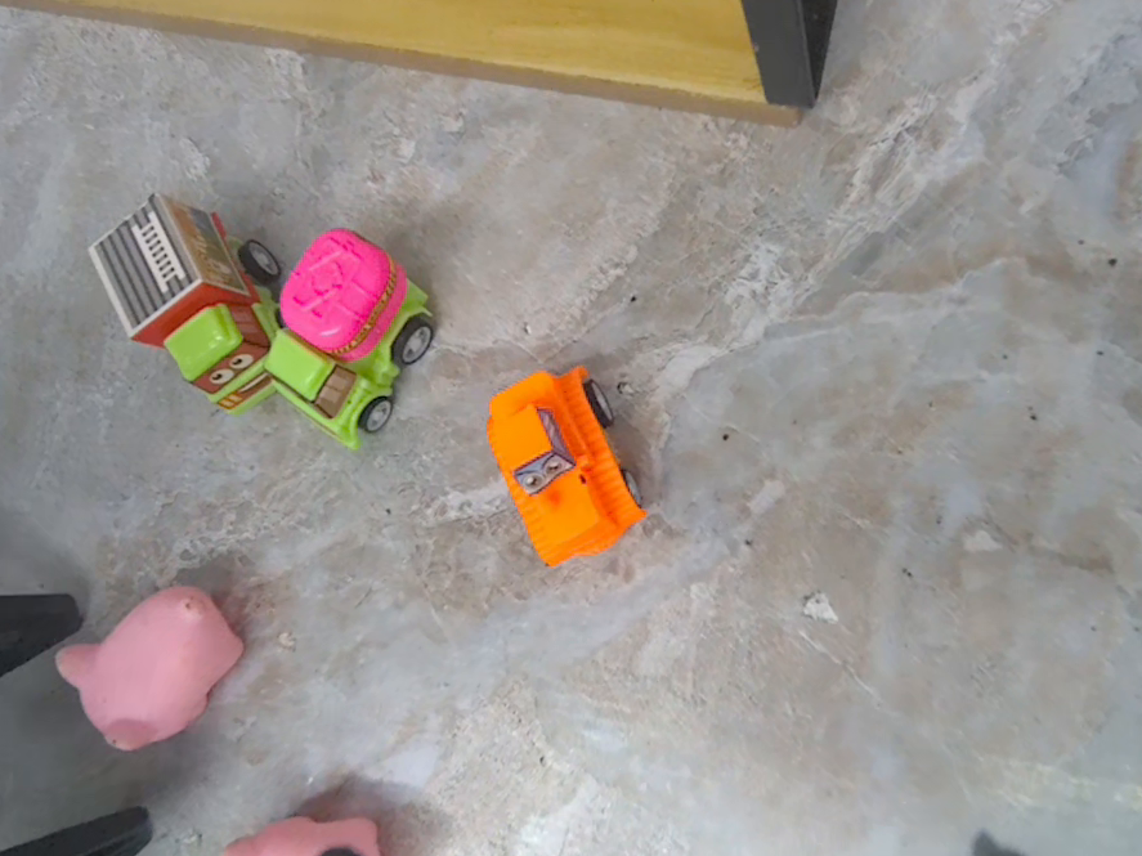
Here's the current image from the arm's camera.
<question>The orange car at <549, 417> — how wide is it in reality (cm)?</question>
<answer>approximately 2.7 centimetres</answer>
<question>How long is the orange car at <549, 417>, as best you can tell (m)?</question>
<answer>approximately 0.044 metres</answer>
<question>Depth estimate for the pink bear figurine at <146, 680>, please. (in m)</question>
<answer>approximately 0.233 metres</answer>
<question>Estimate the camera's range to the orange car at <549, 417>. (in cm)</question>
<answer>approximately 21.1 centimetres</answer>
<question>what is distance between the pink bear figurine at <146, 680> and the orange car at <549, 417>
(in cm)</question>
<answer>approximately 13.1 centimetres</answer>
